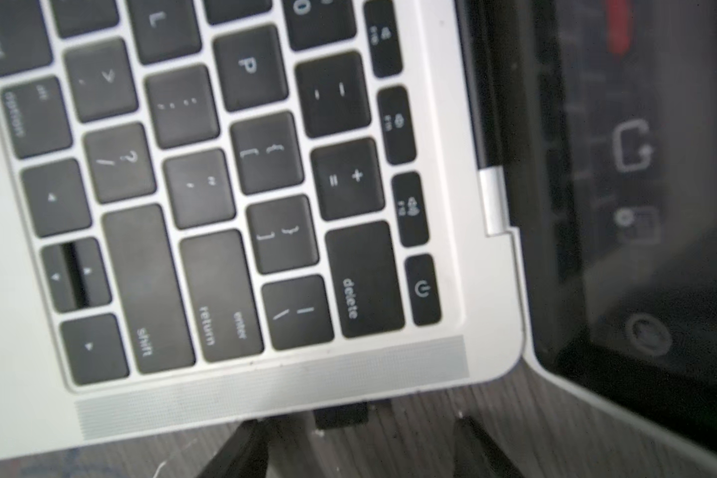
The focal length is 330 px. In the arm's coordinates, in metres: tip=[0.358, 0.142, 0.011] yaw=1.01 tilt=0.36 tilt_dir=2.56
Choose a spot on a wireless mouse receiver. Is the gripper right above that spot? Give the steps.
Wireless mouse receiver: pixel (341, 415)
Spot straight below the gripper: (367, 432)
Offset right in the picture ≈ -0.007 m
Offset up in the picture ≈ 0.007 m
Picture right, in the arm's axes = (cos(yaw), sin(yaw)) = (cos(1.01), sin(1.01)) = (0.532, 0.847)
Picture up, in the arm's axes = (-sin(yaw), cos(yaw)) = (-0.847, 0.532)
Move = offset right × picture right + offset up × picture up = -0.007 × (0.532, 0.847) + 0.007 × (-0.847, 0.532) = (-0.010, -0.002) m
New position = tip + move = (0.358, 0.142) + (-0.010, -0.002) = (0.348, 0.140) m
Length of the move = √((-0.010)² + (-0.002)²) = 0.010 m
Lined up (within 0.02 m)? 0.010 < 0.02, so yes
